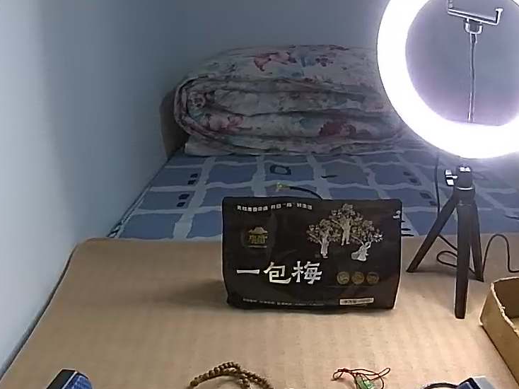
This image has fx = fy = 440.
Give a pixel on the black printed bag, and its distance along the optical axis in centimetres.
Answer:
x=312, y=263, 57.3 cm
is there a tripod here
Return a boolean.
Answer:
true
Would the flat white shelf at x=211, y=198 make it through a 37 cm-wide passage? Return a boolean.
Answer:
I can't spot any flat white shelf.
